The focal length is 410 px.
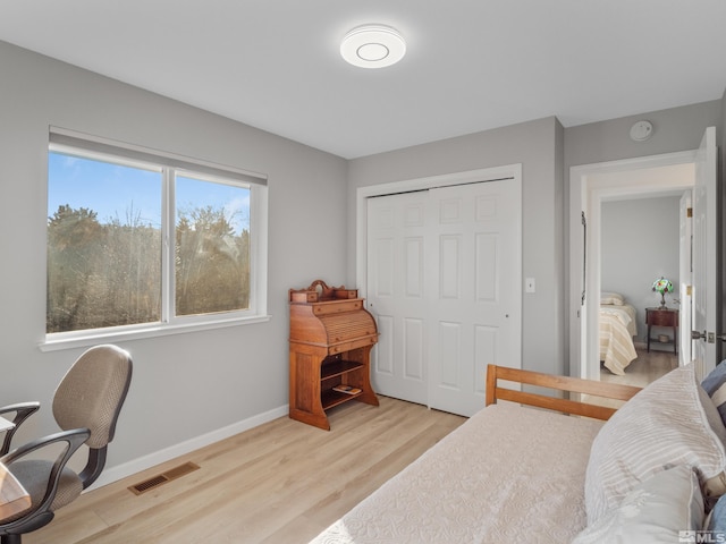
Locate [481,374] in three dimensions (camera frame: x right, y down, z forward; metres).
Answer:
(1.03, 0.89, 3.52)

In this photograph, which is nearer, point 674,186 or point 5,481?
point 5,481

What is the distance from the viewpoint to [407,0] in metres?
1.75

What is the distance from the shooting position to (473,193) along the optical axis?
3543 mm

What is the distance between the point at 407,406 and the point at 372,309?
3.32ft

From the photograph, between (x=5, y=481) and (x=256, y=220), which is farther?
(x=256, y=220)

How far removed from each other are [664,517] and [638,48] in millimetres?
2302

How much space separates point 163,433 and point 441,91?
295cm

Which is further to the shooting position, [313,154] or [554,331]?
[313,154]

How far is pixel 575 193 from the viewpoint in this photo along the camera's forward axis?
327cm

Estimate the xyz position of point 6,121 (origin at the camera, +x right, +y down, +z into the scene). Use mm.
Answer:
(-1852, -780, 2109)

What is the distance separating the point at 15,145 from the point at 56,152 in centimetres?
26

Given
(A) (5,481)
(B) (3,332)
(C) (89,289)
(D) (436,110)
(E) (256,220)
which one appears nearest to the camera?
(A) (5,481)

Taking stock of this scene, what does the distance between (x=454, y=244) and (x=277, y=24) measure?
2.33 metres

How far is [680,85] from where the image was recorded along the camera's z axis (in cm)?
255

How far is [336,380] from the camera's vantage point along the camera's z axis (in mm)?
4156

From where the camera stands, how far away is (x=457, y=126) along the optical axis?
3299 mm

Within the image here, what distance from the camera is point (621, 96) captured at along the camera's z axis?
2715mm

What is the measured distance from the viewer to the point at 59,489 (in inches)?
62.1

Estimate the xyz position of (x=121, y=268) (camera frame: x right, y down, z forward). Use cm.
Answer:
(-159, -3, 268)

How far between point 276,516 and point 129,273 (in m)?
1.78

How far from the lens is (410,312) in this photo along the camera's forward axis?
400cm

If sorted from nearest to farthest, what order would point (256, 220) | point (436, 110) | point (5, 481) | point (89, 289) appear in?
point (5, 481) → point (89, 289) → point (436, 110) → point (256, 220)
